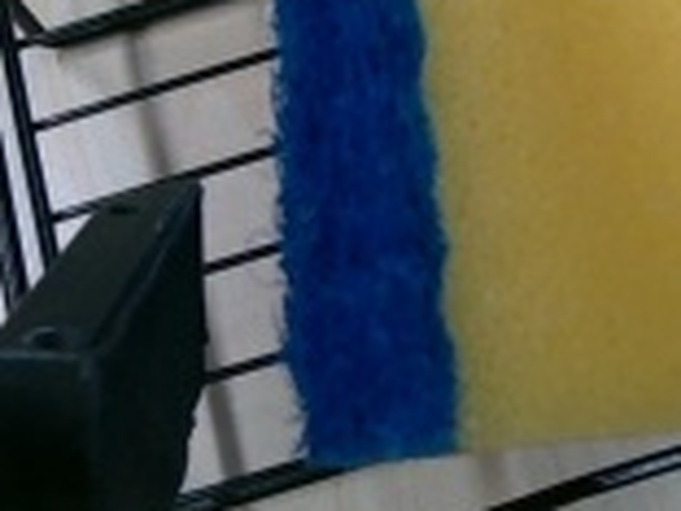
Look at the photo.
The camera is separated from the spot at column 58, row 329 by 7.4 centimetres.
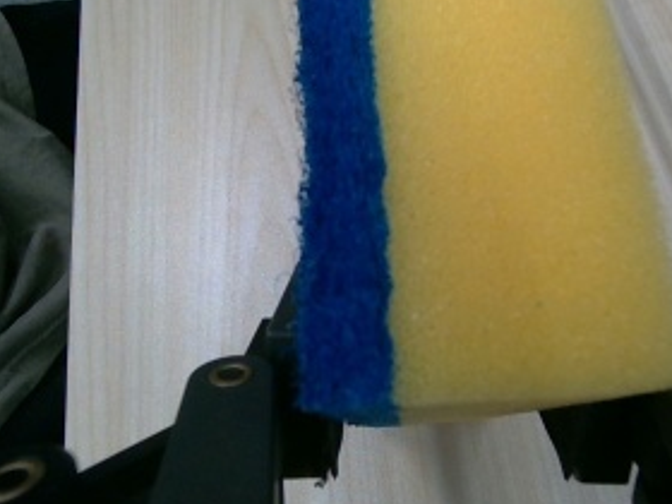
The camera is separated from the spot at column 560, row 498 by 13.7 centimetres.
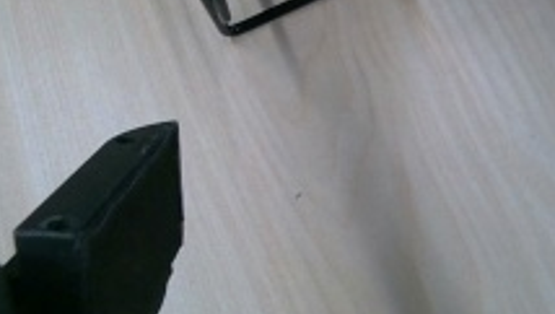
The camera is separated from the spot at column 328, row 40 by 20.0 centimetres.
